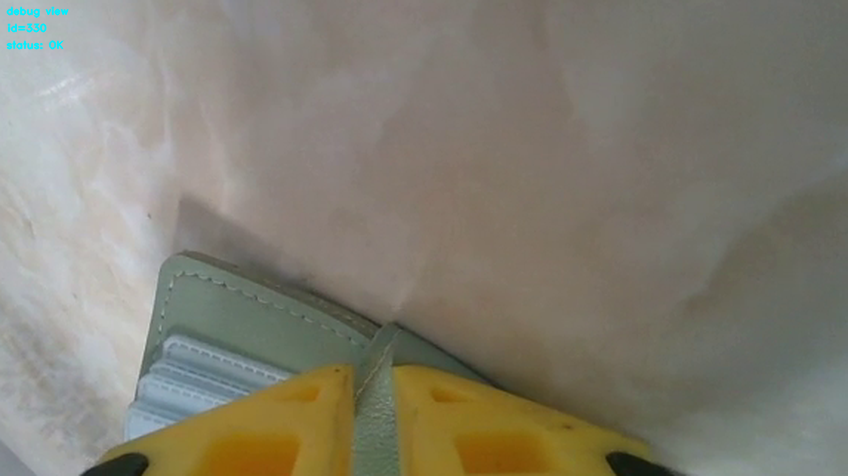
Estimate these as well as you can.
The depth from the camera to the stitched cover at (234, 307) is ten centimetres.
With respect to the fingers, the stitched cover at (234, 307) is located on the left.
